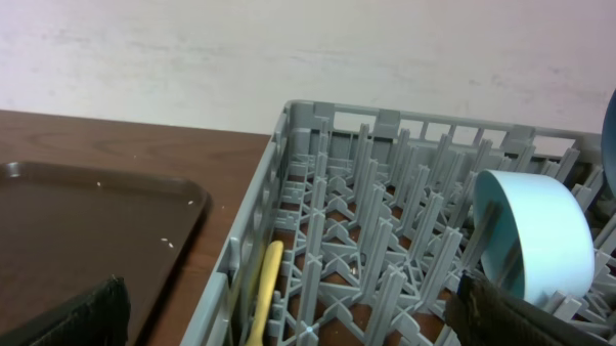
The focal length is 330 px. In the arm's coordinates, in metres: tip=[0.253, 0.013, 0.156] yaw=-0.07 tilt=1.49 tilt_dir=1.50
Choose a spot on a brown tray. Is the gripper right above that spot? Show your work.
Brown tray: at (67, 225)
Where the gripper would land: below the picture
Offset right in the picture ~ -0.233 m
Offset up in the picture ~ 0.223 m
Picture right, in the arm's axes = (cos(yaw), sin(yaw)) = (cos(-0.07), sin(-0.07)) = (0.998, -0.070)
Picture up, in the arm's axes = (-sin(yaw), cos(yaw)) = (0.070, 0.998)
Move = offset right * picture right + offset up * picture up = -0.233 * (0.998, -0.070) + 0.223 * (0.070, 0.998) = (-0.217, 0.239) m
Target = tip + move = (0.253, 0.013) + (-0.217, 0.239) = (0.036, 0.252) m
Length of the move = sqrt((-0.217)**2 + 0.239**2) = 0.323 m
Lined up (within 0.02 m)? 0.323 >= 0.02, so no
